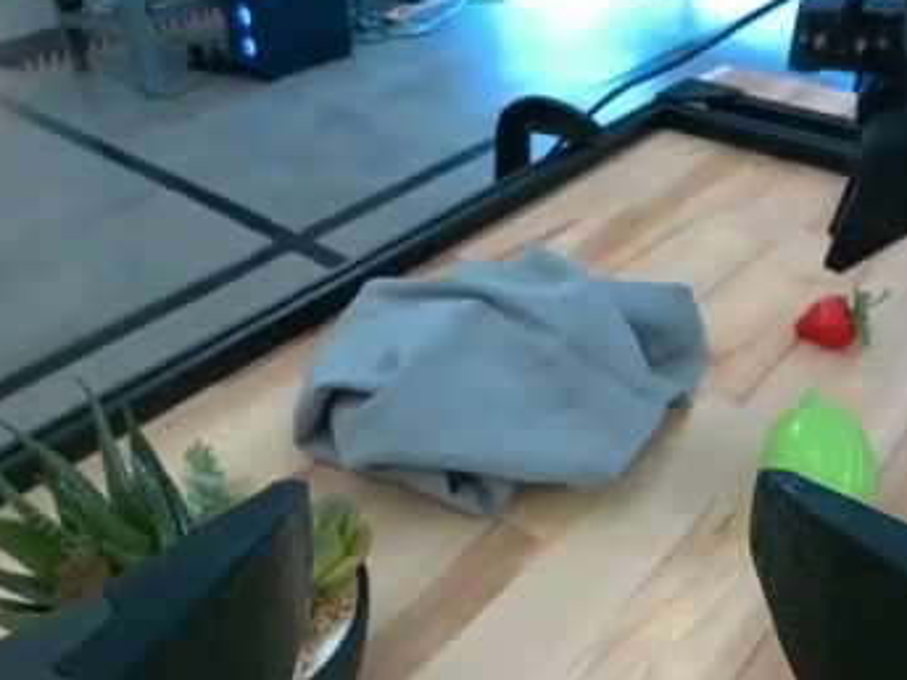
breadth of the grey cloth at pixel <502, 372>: 18.4 cm
